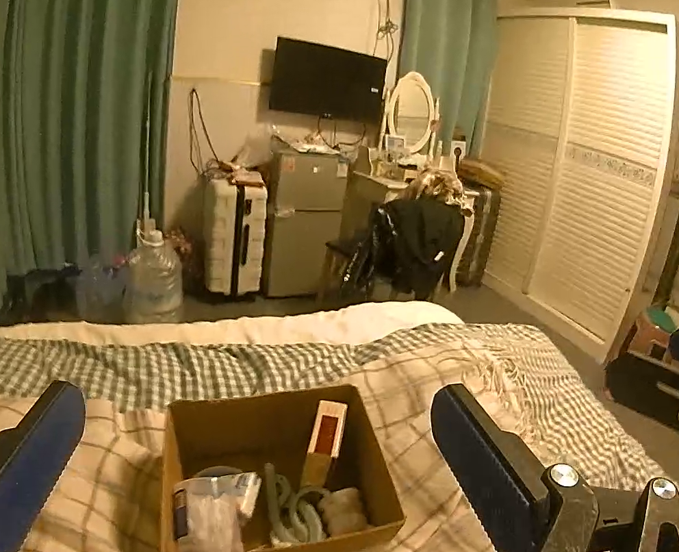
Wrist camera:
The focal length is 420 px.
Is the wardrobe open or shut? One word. Shut
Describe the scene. A bedroom is seen from above a bed with checked covers, where an open cardboard box holds a few small items. Across the room are a wall-mounted TV, a small fridge, a pale suitcase and a dressing table with a mirror. Green curtains hang on the far side, and a white louvred wardrobe stands on the right.
Camera-to-bed at x=479, y=366 range in feet? Reply in plain English. Seen from the camera, the bed at x=479, y=366 lies at a depth of 2.0 feet.
Can you tell if the spot at x=174, y=174 is more than 3 feet away from the camera? Answer yes or no. yes
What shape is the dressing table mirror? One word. Oval
How much further from the camera does the spot at x=33, y=179 appear to be than the spot at x=414, y=445 in feet? Reply in plain English. The depth of the spot at x=33, y=179 minus the depth of the spot at x=414, y=445 comes out to 4.3 feet.
